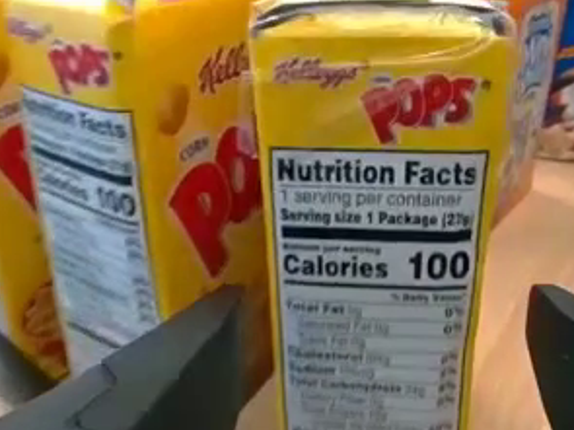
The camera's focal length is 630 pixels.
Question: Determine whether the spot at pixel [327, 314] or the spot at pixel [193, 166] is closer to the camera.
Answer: the spot at pixel [327, 314]

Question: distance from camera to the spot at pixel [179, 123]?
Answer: 13.8 centimeters

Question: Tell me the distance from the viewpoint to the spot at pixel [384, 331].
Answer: 11.8 centimeters

